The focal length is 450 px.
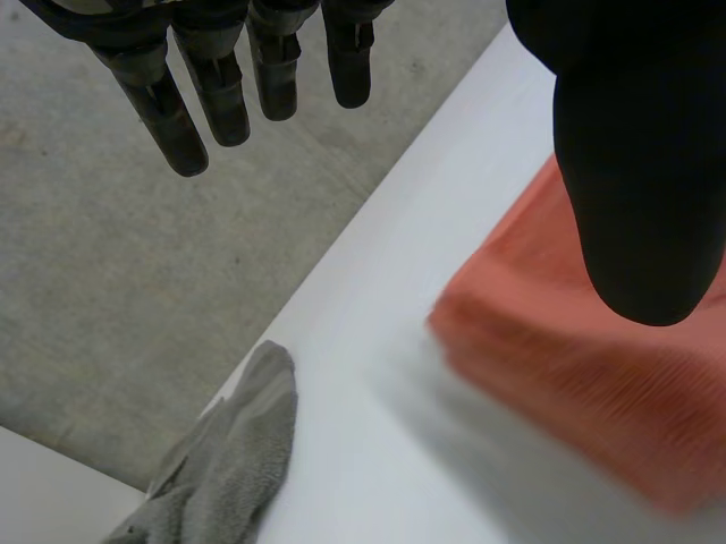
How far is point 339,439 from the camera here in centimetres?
33.4

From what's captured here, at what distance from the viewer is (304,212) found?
2.271 ft

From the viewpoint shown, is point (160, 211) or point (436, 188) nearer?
point (436, 188)

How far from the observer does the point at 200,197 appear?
63.7 centimetres

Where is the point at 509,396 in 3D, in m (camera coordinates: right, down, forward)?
(0.079, 0.066, 0.242)

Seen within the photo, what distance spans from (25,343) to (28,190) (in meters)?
0.202

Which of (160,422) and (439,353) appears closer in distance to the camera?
(439,353)

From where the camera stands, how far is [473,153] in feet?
1.606

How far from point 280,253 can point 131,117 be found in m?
0.273

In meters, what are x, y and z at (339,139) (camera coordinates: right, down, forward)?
(-0.038, -0.213, 0.695)

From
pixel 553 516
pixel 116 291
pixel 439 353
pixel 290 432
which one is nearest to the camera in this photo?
pixel 553 516

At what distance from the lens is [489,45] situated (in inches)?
29.78

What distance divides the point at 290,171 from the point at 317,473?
18.44 inches

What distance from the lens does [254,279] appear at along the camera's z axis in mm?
680

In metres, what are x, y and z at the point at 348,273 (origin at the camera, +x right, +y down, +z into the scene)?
(-0.019, -0.003, 0.554)

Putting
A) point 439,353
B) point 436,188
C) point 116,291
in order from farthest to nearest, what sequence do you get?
1. point 116,291
2. point 436,188
3. point 439,353

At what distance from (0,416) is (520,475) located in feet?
2.241

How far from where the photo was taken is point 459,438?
25.0 cm

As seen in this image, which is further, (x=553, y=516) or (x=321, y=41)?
(x=321, y=41)

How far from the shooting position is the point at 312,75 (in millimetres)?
666

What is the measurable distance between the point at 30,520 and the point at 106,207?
381 millimetres

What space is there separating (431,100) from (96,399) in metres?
0.688

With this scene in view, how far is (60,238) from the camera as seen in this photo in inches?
23.01
